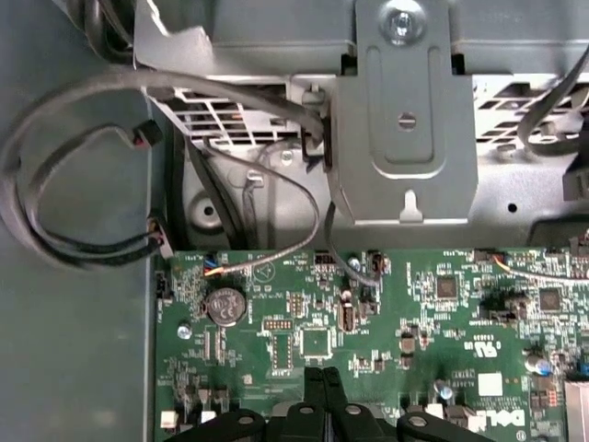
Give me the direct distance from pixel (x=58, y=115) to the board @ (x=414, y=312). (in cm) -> 18.7 centimeters
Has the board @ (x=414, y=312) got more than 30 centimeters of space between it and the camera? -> no
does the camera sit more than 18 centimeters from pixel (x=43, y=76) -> no
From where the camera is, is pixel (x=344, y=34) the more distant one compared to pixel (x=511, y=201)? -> no
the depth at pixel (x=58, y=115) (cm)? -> 12.1 centimeters
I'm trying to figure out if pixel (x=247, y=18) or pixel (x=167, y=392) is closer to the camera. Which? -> pixel (x=247, y=18)
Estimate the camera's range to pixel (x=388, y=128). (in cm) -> 12.6 centimeters
